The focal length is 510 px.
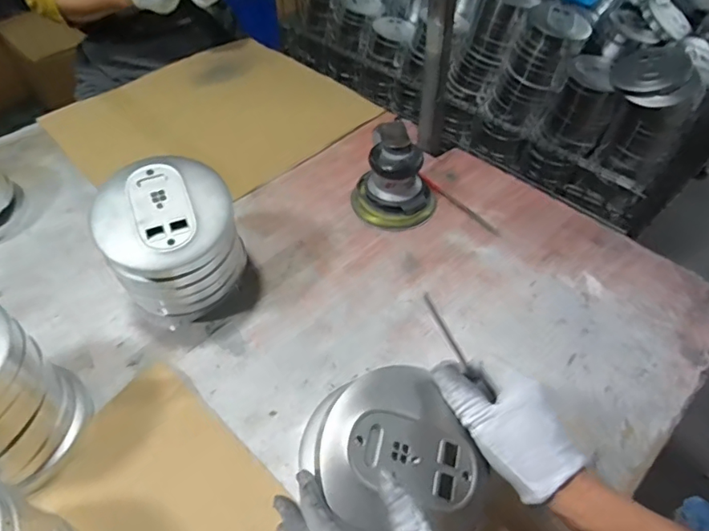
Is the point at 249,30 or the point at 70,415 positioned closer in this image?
the point at 70,415

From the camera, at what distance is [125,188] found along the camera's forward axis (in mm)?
510

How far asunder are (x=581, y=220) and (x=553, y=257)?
0.307ft

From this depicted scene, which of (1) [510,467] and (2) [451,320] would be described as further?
(2) [451,320]

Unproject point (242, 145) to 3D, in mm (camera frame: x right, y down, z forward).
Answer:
(-175, -187, 800)

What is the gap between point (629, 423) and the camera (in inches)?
19.81

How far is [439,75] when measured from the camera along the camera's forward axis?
0.701 metres

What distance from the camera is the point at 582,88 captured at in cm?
105.5

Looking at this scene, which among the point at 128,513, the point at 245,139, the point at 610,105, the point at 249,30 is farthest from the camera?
the point at 249,30

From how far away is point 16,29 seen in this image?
2.061 meters

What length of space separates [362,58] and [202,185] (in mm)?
1081

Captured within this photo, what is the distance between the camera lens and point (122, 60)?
109.2 centimetres

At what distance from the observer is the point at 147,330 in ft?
1.942

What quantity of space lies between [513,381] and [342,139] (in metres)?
0.541

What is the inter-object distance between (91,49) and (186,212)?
86.9 cm

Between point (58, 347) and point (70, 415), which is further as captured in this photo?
point (58, 347)

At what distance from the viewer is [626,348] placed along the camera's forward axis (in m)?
0.555

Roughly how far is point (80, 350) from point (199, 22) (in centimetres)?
81.5

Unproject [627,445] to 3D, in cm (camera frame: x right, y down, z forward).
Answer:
(25.6, 16.9, 48.4)

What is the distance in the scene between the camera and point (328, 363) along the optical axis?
1.814 feet

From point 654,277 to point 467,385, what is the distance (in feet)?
1.173

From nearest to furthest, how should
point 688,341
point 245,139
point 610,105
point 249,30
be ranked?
1. point 688,341
2. point 245,139
3. point 610,105
4. point 249,30

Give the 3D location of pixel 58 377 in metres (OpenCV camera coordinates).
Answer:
(-0.294, 0.111, 0.508)
